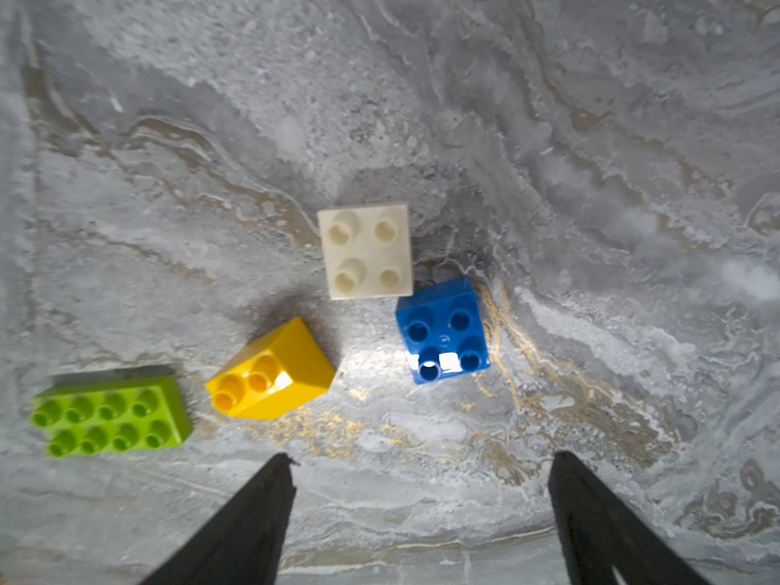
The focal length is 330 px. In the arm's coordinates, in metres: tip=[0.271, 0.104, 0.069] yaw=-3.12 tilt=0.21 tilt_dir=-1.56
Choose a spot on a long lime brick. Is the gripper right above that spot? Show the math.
Long lime brick: at (111, 410)
Going straight down, the gripper lands at: (428, 366)
Offset right in the picture ≈ -0.148 m
Offset up in the picture ≈ -0.020 m
Picture right, in the arm's axes = (cos(yaw), sin(yaw)) = (cos(-3.12), sin(-3.12)) = (-1.000, -0.022)
Picture up, in the arm's axes = (-sin(yaw), cos(yaw)) = (0.022, -1.000)
Move = offset right × picture right + offset up × picture up = -0.148 × (-1.000, -0.022) + (-0.020) × (0.022, -1.000) = (0.148, 0.023) m
New position = tip + move = (0.271, 0.104) + (0.148, 0.023) = (0.419, 0.127) m
Length of the move = √(0.148² + 0.023²) = 0.150 m
Lined up (within 0.02 m)? 0.150 ≥ 0.02, so no
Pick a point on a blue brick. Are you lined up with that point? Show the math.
Blue brick: at (442, 330)
Going straight down, the gripper lands at: (428, 366)
Offset right in the picture ≈ 0.006 m
Offset up in the picture ≈ 0.026 m
Picture right, in the arm's axes = (cos(yaw), sin(yaw)) = (cos(-3.12), sin(-3.12)) = (-1.000, -0.022)
Picture up, in the arm's axes = (-sin(yaw), cos(yaw)) = (0.022, -1.000)
Move = offset right × picture right + offset up × picture up = 0.006 × (-1.000, -0.022) + 0.026 × (0.022, -1.000) = (-0.005, -0.026) m
New position = tip + move = (0.271, 0.104) + (-0.005, -0.026) = (0.266, 0.078) m
Length of the move = √((-0.005)² + (-0.026)²) = 0.026 m
Lined up (within 0.02 m)? 0.026 ≥ 0.02, so no
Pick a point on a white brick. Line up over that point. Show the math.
White brick: at (365, 251)
Going straight down, the gripper lands at: (428, 366)
Offset right in the picture ≈ -0.023 m
Offset up in the picture ≈ 0.055 m
Picture right, in the arm's axes = (cos(yaw), sin(yaw)) = (cos(-3.12), sin(-3.12)) = (-1.000, -0.022)
Picture up, in the arm's axes = (-sin(yaw), cos(yaw)) = (0.022, -1.000)
Move = offset right × picture right + offset up × picture up = -0.023 × (-1.000, -0.022) + 0.055 × (0.022, -1.000) = (0.024, -0.054) m
New position = tip + move = (0.271, 0.104) + (0.024, -0.054) = (0.295, 0.050) m
Length of the move = √(0.024² + (-0.054)²) = 0.059 m
Lined up before moving (within 0.02 m)? 0.059 ≥ 0.02, so no
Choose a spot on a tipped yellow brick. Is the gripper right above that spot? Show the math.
Tipped yellow brick: at (271, 374)
Going straight down, the gripper lands at: (428, 366)
Offset right in the picture ≈ -0.059 m
Offset up in the picture ≈ 0.011 m (as if seen from straight overhead; perspective puts the point's pixel below the landing spot)
Picture right, in the arm's axes = (cos(yaw), sin(yaw)) = (cos(-3.12), sin(-3.12)) = (-1.000, -0.022)
Picture up, in the arm's axes = (-sin(yaw), cos(yaw)) = (0.022, -1.000)
Move = offset right × picture right + offset up × picture up = -0.059 × (-1.000, -0.022) + 0.011 × (0.022, -1.000) = (0.059, -0.010) m
New position = tip + move = (0.271, 0.104) + (0.059, -0.010) = (0.330, 0.094) m
Length of the move = √(0.059² + (-0.010)²) = 0.060 m
Lined up (within 0.02 m)? 0.060 ≥ 0.02, so no
